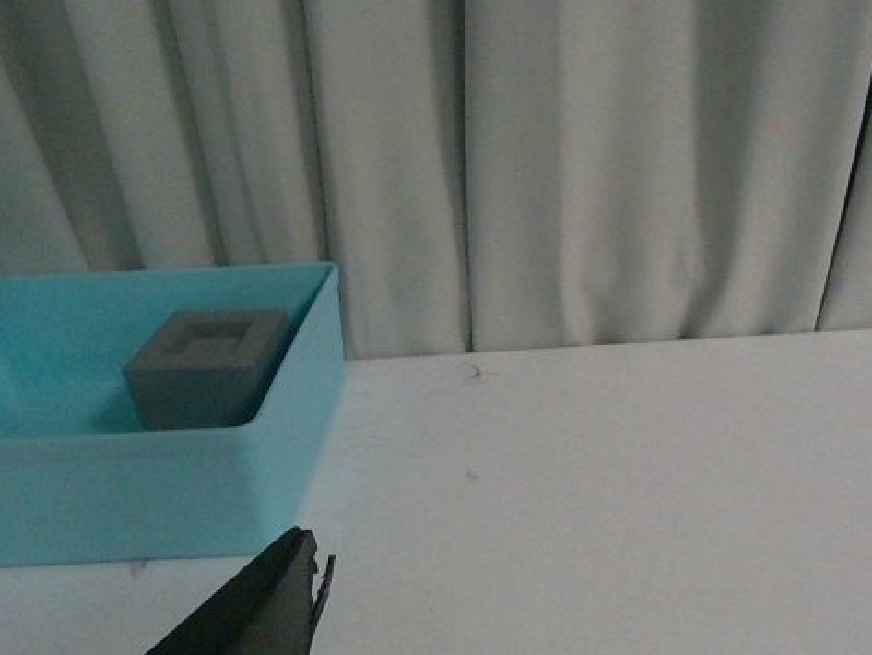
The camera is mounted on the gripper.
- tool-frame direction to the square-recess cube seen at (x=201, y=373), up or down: down
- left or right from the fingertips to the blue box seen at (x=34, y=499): left
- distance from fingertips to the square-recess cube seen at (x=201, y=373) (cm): 45
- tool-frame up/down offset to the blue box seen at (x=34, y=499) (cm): 20 down
